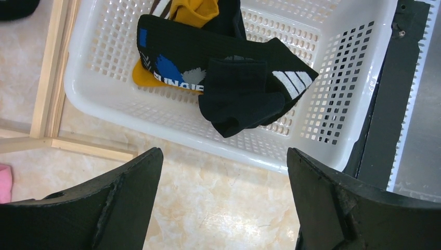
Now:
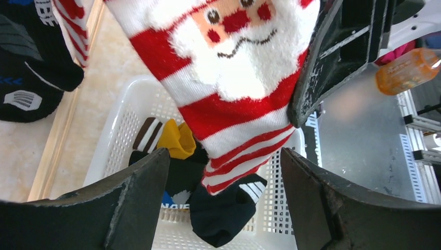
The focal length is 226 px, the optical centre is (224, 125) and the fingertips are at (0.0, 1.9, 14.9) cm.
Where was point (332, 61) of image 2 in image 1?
out of view
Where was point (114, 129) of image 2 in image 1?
out of view
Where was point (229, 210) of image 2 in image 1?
[248, 97]
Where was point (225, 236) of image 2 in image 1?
[235, 126]
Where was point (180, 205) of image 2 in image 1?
[192, 86]
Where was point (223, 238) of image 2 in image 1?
[232, 128]
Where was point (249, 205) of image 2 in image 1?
[277, 95]
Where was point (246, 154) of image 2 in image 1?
out of view
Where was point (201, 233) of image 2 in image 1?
[208, 117]
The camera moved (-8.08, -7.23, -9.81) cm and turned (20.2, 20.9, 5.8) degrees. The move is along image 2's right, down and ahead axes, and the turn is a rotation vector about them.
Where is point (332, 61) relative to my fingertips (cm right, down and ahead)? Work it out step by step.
Match in image 1: out of view, so can't triangulate
Depth: about 13.3 cm
Right of the camera = (x - centre x) * depth / focal length = (332 - 224) * 13.3 / 226 = 6.4 cm
Down from the camera = (y - centre y) * depth / focal length = (61 - 125) * 13.3 / 226 = -3.8 cm
From the fingertips = (right, down, depth) - fingertips = (6.4, -3.8, 13.3) - (0.0, 1.9, 14.9) = (6.4, -5.7, -1.6) cm
Between the fingers? no
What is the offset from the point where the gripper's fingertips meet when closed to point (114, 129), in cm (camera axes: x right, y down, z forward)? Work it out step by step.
Match in image 1: out of view, so can't triangulate
Depth: about 32.8 cm
Right of the camera: about -16.1 cm
Down from the camera: about 0.7 cm
From the fingertips = (right, down, depth) - fingertips = (-16.1, 0.7, 32.8) - (0.0, 1.9, 14.9) = (-16.1, -1.2, 17.9) cm
Between the fingers? no
